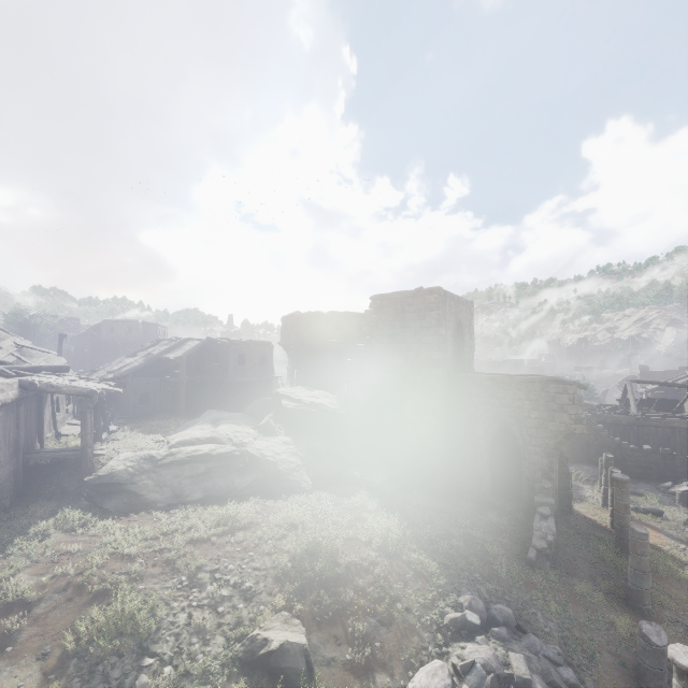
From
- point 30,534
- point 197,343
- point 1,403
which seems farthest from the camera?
point 197,343

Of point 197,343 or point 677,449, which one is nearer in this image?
point 197,343

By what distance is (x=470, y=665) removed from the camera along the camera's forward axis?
25.8 feet

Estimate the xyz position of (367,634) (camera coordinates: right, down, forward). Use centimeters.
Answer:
(57, 712, 842)

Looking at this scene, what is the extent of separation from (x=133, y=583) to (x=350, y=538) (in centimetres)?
645

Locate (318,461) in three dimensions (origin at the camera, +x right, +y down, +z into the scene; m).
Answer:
(-1.35, 6.29, 18.38)

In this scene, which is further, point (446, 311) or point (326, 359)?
point (326, 359)

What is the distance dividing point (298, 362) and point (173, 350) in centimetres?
1374

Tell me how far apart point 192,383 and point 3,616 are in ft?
68.7

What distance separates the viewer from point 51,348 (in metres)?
55.7

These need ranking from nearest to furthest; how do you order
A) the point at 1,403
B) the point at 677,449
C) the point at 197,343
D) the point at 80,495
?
the point at 1,403
the point at 80,495
the point at 197,343
the point at 677,449

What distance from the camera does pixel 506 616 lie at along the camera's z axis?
31.2 feet

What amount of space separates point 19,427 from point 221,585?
10196 mm

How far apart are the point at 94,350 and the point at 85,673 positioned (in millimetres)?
58878

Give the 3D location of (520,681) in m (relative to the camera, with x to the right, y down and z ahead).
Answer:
(3.83, 7.31, 7.46)

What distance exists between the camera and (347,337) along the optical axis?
33.9m

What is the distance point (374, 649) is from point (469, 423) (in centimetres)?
1154

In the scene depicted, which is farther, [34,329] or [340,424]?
[34,329]

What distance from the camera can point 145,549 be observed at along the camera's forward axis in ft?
32.0

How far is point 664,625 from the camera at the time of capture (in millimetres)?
10414

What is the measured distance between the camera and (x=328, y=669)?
24.9 feet

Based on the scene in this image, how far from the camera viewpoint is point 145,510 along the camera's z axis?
12742 mm

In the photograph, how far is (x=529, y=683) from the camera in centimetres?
742
